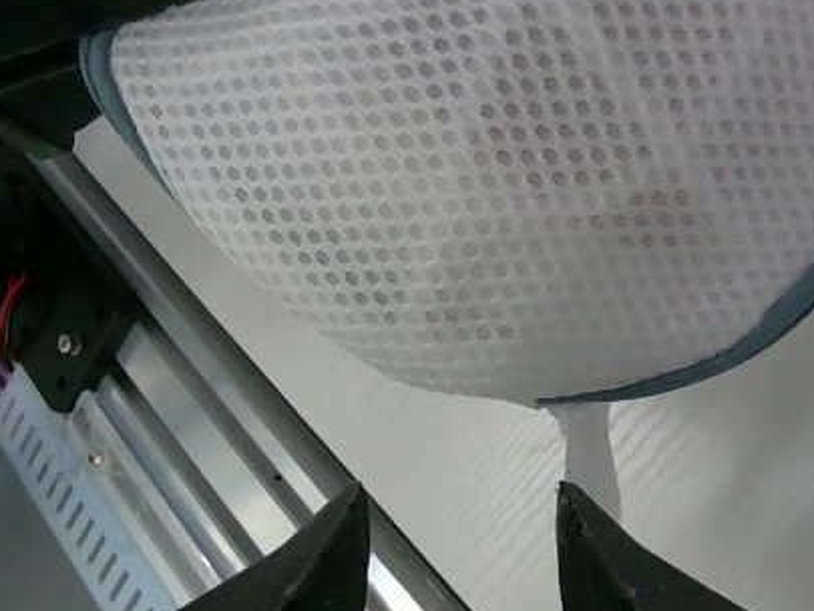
* **sideways offset of the metal rail at pixel (193, 453) from fingertips:** 113 mm to the left
* **gripper lateral delta to the bag at pixel (533, 133):** 13 mm to the right
